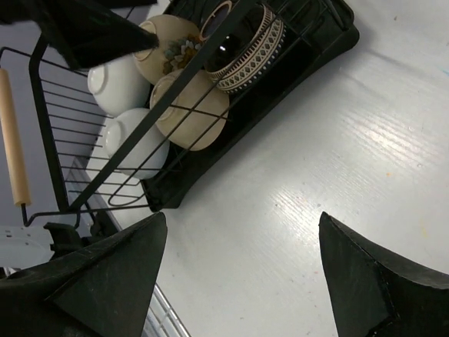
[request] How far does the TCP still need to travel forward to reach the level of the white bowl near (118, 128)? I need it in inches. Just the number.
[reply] 10.6
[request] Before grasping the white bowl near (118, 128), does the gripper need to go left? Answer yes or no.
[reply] yes
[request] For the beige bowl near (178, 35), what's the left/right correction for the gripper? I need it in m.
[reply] left: 0.102
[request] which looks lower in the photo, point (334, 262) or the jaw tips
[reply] point (334, 262)
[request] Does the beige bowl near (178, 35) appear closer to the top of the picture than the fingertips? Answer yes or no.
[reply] yes
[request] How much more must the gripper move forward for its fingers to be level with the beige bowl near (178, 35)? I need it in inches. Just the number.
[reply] 13.9
